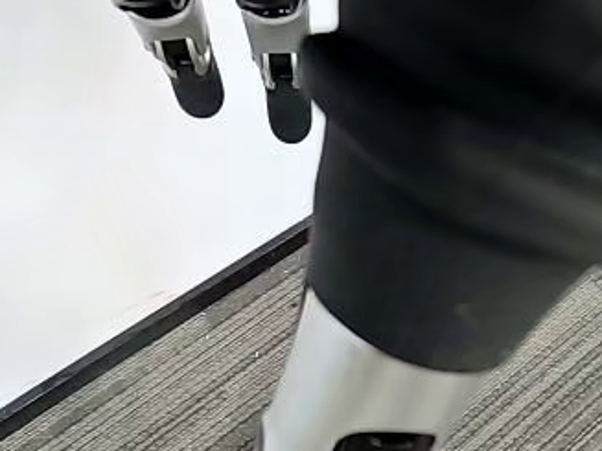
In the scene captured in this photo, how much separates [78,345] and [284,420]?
0.51 m

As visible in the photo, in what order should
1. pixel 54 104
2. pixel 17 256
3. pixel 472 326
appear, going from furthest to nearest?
pixel 17 256
pixel 54 104
pixel 472 326

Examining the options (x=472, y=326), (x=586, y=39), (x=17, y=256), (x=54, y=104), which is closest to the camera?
(x=586, y=39)

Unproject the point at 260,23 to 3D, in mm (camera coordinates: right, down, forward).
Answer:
(-10, -51, 151)

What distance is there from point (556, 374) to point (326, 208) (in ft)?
2.01

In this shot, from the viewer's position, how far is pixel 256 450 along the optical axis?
0.10 meters

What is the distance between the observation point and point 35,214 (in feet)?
1.46

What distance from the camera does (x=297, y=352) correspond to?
8.3cm

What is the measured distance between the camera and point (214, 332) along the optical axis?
57.0 cm

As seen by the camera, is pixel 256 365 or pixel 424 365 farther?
pixel 256 365

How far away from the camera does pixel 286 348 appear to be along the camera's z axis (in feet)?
1.87

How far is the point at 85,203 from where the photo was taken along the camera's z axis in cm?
45.9

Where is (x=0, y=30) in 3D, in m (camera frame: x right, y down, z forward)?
(-0.172, -0.111, 0.354)

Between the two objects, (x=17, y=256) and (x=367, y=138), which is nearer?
(x=367, y=138)

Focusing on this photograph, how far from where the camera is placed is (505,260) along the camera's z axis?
63 millimetres

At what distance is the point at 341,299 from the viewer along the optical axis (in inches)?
2.80

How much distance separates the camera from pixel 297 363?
8.3 centimetres

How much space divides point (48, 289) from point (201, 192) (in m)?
0.15

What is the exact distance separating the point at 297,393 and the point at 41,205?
16.04 inches

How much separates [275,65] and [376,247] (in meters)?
0.12

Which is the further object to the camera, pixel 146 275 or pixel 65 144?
pixel 146 275

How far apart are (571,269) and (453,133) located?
0.079 feet

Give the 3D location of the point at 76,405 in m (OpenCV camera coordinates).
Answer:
(-0.206, 0.167, 0.529)
